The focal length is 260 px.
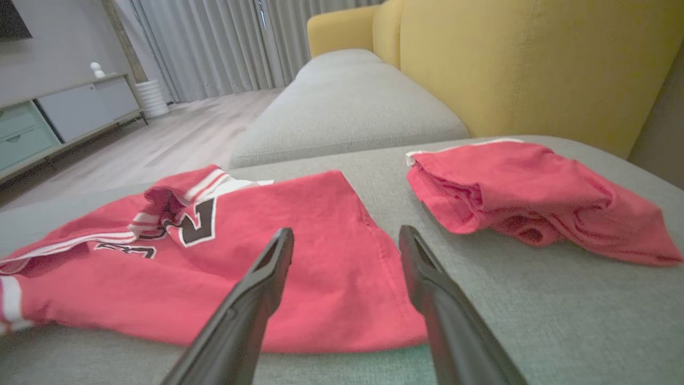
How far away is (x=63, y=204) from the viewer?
0.395 meters

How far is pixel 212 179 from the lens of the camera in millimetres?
284

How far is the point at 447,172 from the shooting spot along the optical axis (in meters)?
0.222

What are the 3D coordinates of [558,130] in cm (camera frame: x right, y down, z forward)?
(41.1, -16.0, 48.8)

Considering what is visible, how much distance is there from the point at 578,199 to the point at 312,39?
2.830 meters

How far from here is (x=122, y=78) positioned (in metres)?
2.295

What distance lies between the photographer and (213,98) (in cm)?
330.0

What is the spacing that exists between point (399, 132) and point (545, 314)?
47.2cm

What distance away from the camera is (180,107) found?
314.5cm

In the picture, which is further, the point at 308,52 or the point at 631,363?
the point at 308,52

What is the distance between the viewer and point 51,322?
0.643 feet

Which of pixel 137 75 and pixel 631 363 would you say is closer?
pixel 631 363

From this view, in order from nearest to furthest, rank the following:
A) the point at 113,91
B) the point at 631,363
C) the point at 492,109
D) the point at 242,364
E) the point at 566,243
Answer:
the point at 242,364 → the point at 631,363 → the point at 566,243 → the point at 492,109 → the point at 113,91

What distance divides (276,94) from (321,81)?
7.134ft

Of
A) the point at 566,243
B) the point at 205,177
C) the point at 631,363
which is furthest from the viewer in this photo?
the point at 205,177

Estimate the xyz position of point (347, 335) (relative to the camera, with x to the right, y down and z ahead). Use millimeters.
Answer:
(3, 71, 154)

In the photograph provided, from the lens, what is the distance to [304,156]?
22.84 inches

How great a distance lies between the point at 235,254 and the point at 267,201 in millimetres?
48

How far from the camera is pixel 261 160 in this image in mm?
584

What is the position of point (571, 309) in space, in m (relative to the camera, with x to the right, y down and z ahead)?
(0.140, 0.058, 0.157)

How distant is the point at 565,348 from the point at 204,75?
4.071 m

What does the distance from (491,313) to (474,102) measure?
56.1 centimetres
